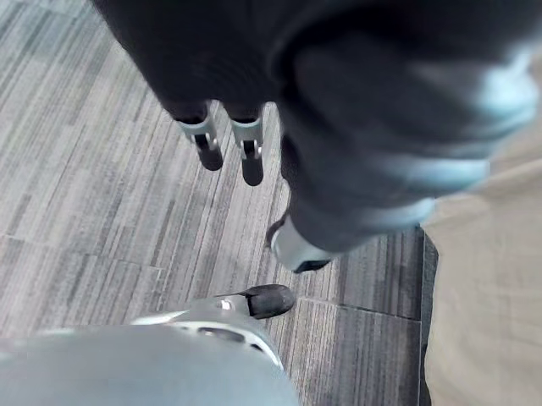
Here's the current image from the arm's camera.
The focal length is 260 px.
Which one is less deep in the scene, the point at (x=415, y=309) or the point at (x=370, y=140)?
the point at (x=370, y=140)

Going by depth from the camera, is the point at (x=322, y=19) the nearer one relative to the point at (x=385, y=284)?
yes

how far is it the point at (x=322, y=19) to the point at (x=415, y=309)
68.6 centimetres

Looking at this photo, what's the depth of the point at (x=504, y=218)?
32.8 centimetres

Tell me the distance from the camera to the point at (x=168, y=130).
57.9 centimetres

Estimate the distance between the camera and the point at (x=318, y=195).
7.5 centimetres

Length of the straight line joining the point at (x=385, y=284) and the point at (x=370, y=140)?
61.9 centimetres

